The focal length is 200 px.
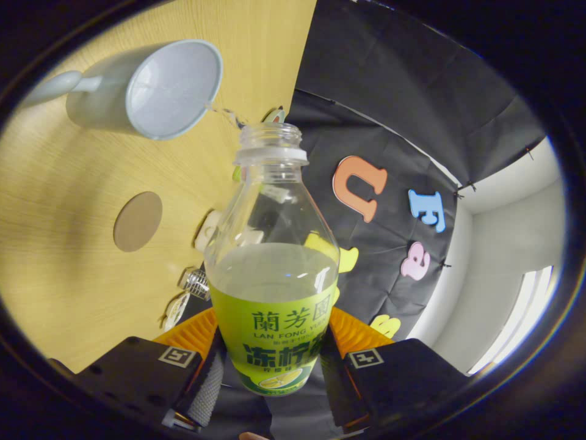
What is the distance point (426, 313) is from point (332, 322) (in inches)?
57.93

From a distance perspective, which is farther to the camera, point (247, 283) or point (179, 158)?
point (179, 158)

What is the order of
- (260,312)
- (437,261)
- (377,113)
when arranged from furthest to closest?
(437,261), (377,113), (260,312)

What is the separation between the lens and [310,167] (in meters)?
0.86

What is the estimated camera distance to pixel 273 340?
0.08m

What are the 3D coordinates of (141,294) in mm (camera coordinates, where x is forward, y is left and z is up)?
(376, 405, -232)

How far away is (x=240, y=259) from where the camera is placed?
7.9 cm

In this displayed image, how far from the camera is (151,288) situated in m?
0.43

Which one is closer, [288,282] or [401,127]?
[288,282]

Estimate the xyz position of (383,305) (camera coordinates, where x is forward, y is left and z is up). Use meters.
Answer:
(0.898, -0.510, -0.531)

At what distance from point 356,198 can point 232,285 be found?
0.90 meters

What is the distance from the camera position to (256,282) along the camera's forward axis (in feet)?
0.25

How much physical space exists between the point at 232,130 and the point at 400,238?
96.8cm

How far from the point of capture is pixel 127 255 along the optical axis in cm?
27.3

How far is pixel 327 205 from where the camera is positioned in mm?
864

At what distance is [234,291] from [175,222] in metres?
0.47

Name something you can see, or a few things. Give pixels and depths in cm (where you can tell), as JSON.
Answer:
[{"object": "black booth wall", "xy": [399, 121], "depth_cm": 86.3}, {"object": "clear uncapped bottle", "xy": [271, 263]}, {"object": "light blue cup", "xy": [155, 88]}, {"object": "round brown coaster", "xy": [138, 221], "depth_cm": 27.6}, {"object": "bright window", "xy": [521, 305]}, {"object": "wooden table", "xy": [63, 256]}]

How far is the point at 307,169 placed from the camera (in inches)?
33.68
